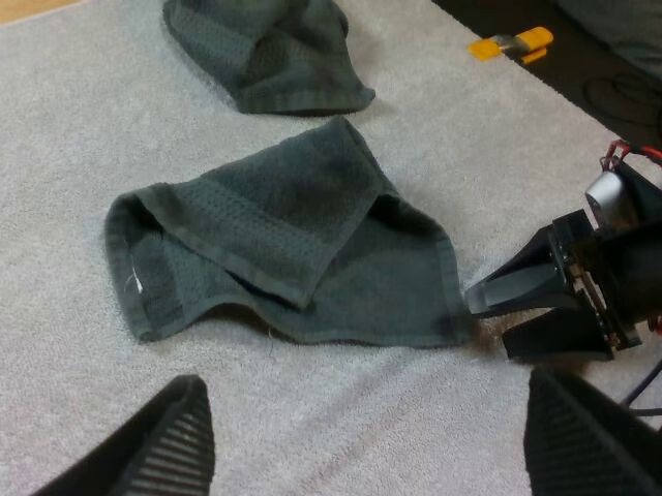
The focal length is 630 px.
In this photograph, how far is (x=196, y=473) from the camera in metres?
0.098

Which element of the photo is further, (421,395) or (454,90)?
(454,90)

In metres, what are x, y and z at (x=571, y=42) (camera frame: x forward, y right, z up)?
(1.204, 0.429, 0.411)

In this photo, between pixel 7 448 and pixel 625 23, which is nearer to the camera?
pixel 7 448

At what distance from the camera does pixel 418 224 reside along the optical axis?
53.2 centimetres

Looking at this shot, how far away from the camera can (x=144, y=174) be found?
0.520 m

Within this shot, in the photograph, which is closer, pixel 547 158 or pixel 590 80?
pixel 547 158

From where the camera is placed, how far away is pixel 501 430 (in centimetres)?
44.6

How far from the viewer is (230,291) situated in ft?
1.495

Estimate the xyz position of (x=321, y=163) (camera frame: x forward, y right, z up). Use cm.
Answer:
(49.1, -1.9, 7.5)

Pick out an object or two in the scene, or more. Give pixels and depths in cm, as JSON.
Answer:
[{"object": "towel", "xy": [291, 242], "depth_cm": 48.1}]

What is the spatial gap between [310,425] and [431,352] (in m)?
0.109

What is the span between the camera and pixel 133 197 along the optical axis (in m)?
0.469

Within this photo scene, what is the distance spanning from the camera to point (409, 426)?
1.425ft

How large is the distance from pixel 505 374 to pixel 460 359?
1.38 inches

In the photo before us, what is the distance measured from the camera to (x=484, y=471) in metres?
0.427

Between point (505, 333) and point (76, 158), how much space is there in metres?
0.370

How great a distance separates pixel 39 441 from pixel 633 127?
1.049 meters
